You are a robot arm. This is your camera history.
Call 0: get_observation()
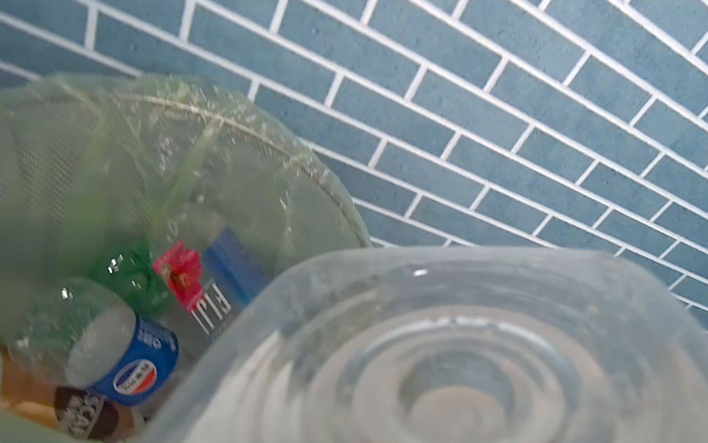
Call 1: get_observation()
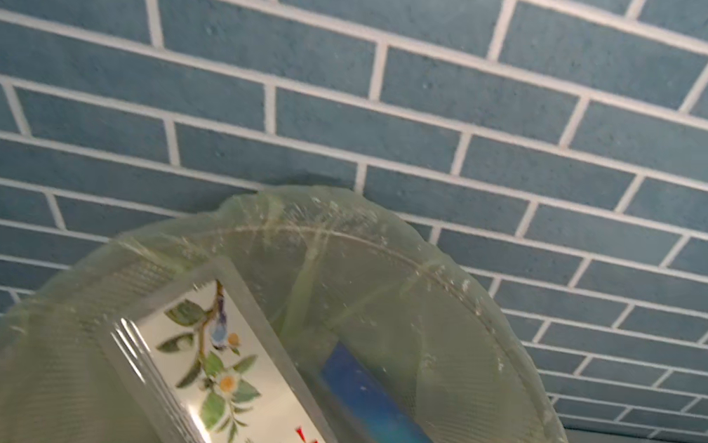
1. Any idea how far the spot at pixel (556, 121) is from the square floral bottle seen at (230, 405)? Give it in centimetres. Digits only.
23.6
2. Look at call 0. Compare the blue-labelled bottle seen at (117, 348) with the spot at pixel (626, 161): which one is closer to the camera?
blue-labelled bottle seen at (117, 348)
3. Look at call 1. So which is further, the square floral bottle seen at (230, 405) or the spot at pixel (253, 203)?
spot at pixel (253, 203)
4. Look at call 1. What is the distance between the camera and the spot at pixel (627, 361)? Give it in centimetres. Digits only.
43.6
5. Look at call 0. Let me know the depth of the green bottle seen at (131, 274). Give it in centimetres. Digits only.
42.0
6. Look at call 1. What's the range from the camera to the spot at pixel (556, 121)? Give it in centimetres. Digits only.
28.3
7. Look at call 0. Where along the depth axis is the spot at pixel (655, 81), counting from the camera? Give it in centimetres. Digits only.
41.6
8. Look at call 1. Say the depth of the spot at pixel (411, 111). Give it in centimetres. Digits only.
29.8
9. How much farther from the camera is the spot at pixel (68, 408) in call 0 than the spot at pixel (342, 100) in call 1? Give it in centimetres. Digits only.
8.1
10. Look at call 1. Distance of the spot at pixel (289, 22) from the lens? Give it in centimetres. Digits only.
27.8
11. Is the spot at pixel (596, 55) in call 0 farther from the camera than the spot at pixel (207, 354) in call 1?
Yep.
